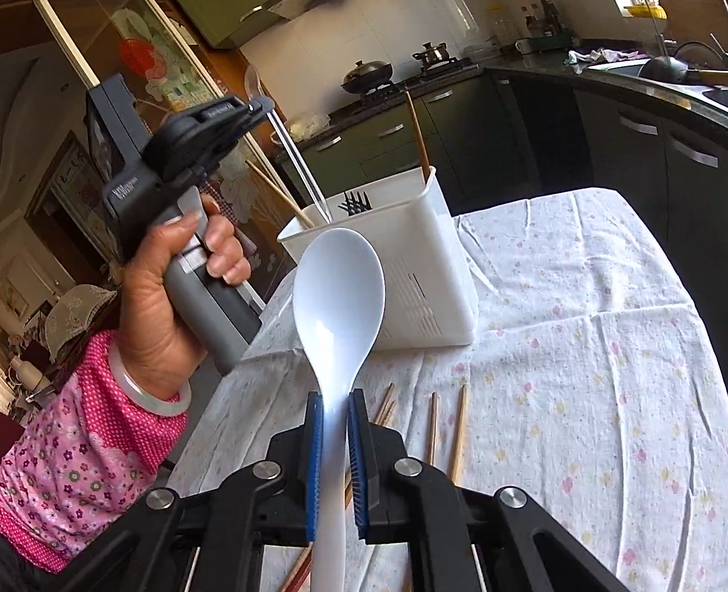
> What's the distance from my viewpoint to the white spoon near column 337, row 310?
It's about 5.5 inches away.
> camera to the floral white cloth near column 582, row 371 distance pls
About 9.1 inches.
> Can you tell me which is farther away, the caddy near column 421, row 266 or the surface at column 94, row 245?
I think the surface at column 94, row 245.
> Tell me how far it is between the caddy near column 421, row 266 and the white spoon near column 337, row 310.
About 5.4 inches.
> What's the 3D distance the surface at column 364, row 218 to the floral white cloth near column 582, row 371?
Estimated: 8.3 inches.
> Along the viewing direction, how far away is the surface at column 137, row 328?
Approximately 6.7 inches.
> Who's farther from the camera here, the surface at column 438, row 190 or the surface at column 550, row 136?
It's the surface at column 550, row 136.
